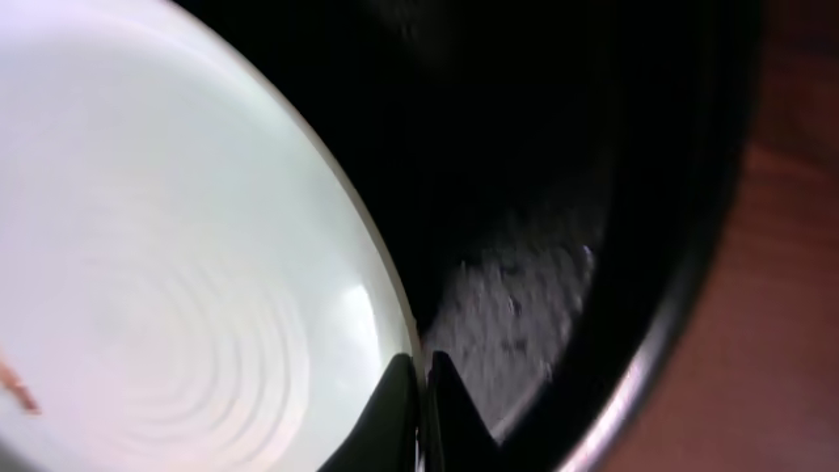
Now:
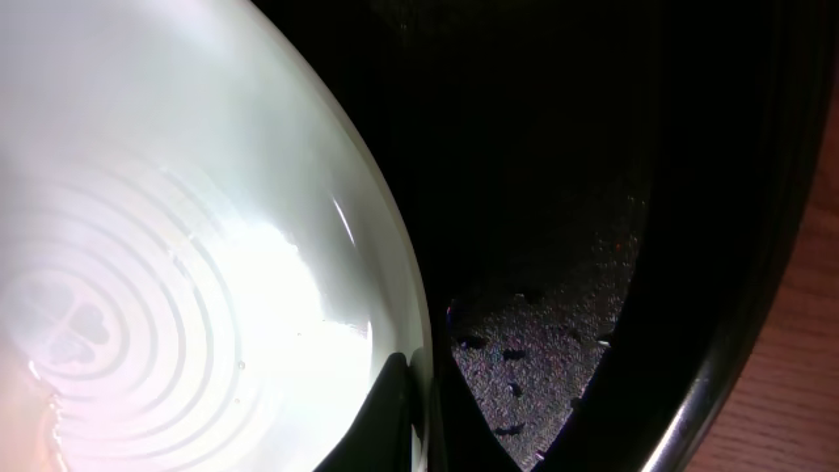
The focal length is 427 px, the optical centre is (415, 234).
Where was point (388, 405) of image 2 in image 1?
on the gripper
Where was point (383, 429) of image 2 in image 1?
on the gripper
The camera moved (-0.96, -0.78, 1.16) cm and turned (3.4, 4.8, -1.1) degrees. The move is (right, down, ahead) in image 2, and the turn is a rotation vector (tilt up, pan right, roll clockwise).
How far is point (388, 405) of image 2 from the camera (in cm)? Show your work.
Match in image 1: it moves with the camera, so can't triangulate
Depth ~ 7.5 cm
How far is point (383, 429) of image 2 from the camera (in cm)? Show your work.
Match in image 1: it moves with the camera, so can't triangulate
Depth ~ 6.8 cm
